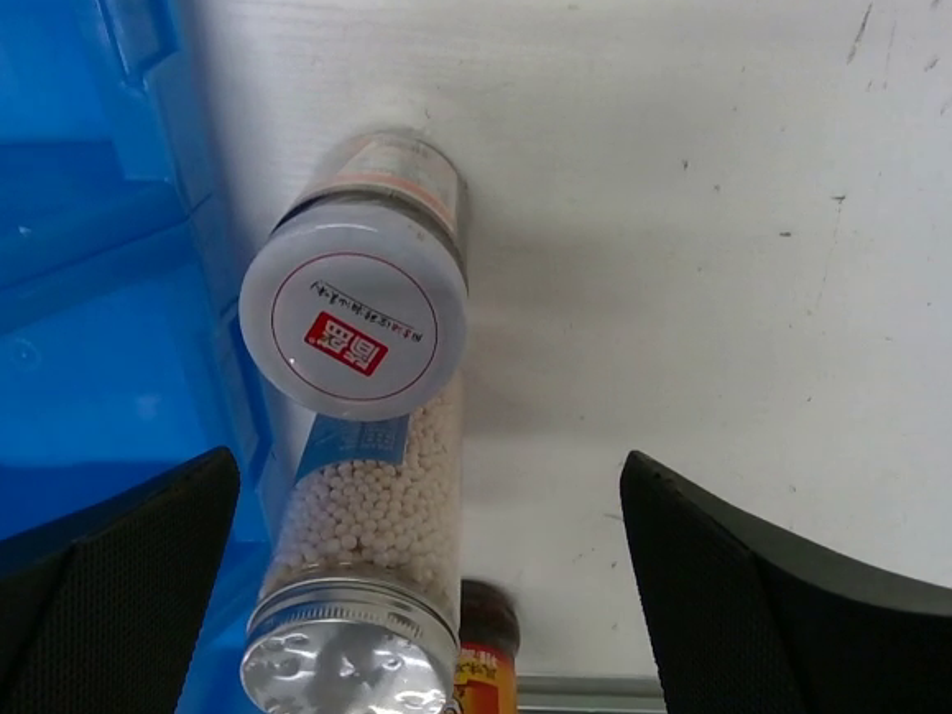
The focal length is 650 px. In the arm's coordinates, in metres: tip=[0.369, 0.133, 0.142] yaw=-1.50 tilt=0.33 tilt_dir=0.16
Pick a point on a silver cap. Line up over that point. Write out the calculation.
Silver cap: at (349, 657)
Going straight down, the gripper lands at: (435, 383)
Offset right in the image ≈ -0.020 m
Offset up in the image ≈ -0.050 m
Image right, in the arm's axes = (cos(yaw), sin(yaw)) = (cos(-1.50), sin(-1.50)) = (0.071, -0.997)
Image up, in the arm's axes = (-sin(yaw), cos(yaw)) = (0.997, 0.071)
Move = offset right × image right + offset up × image up = -0.020 × (0.071, -0.997) + (-0.050) × (0.997, 0.071) = (-0.051, 0.016) m
Target = tip + move = (0.369, 0.133) + (-0.051, 0.016) = (0.318, 0.149) m
Distance to move = √((-0.051)² + 0.016²) = 0.053 m
Lined up already (within 0.02 m)? 0.053 ≥ 0.02, so no
